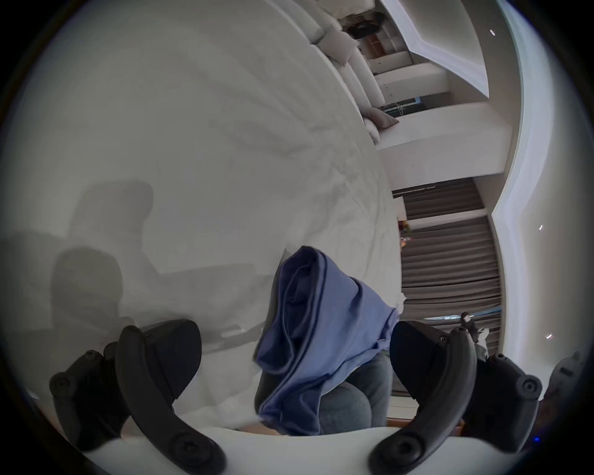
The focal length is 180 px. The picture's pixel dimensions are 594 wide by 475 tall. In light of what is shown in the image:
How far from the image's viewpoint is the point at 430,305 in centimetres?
237.5

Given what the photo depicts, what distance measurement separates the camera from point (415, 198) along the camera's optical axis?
3.27 metres

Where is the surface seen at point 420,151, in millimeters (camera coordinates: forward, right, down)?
(1573, 1451, -1016)

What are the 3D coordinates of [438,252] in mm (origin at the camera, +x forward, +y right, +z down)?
(2641, 2681, 277)

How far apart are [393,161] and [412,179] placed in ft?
1.48

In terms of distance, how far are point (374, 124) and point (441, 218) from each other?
2.41m

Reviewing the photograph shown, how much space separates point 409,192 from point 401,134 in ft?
7.40

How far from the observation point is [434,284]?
8.146 ft

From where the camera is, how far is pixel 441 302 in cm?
227.1

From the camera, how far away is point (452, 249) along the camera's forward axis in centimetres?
246.7

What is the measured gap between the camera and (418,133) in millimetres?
1458

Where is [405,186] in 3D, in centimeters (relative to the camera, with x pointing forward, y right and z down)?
(214.6, 155.6, -74.6)

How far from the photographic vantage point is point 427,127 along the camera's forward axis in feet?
4.60

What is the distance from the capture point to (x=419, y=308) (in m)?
2.48

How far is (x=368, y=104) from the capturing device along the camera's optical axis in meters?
1.74
